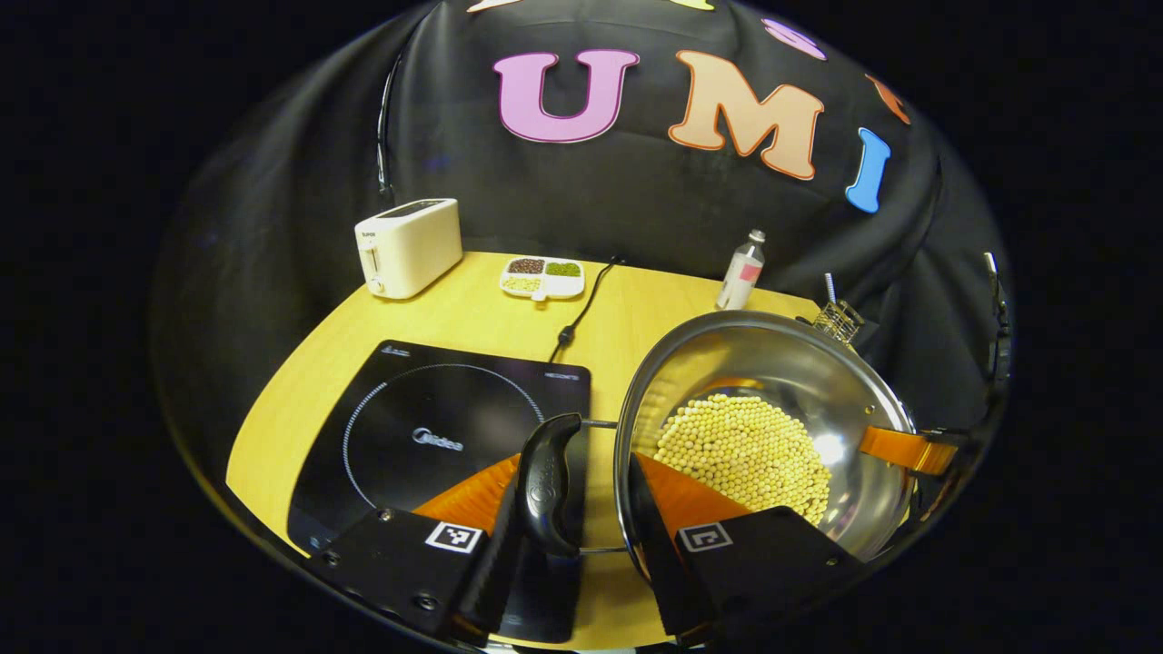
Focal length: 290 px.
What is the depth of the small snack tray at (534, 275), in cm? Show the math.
True size: about 14.8 cm
Edges: (500, 278), (584, 278)
Apparent size = 584 - 500 = 84 px
Distance = focal length * true size / apparent size = 290 * 14.8 / 84 = 51.1 cm
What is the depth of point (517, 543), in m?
0.07
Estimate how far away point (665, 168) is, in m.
0.48
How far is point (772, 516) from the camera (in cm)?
5.6
